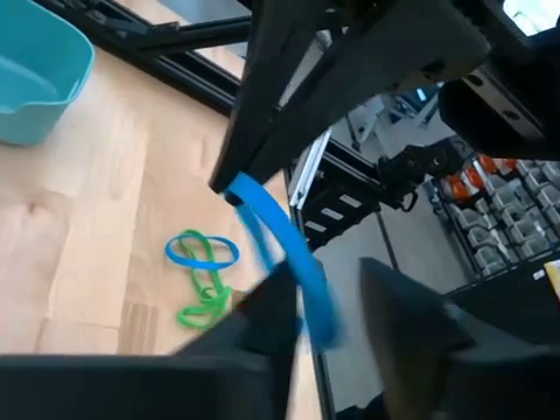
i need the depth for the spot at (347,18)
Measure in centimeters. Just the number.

10.6

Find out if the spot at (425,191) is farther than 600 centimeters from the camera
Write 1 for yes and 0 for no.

0

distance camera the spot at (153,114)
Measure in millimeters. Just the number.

408

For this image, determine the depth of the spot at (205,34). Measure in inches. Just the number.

16.5

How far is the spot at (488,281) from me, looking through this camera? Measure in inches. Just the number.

78.8

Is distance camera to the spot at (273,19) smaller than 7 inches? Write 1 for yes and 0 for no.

1

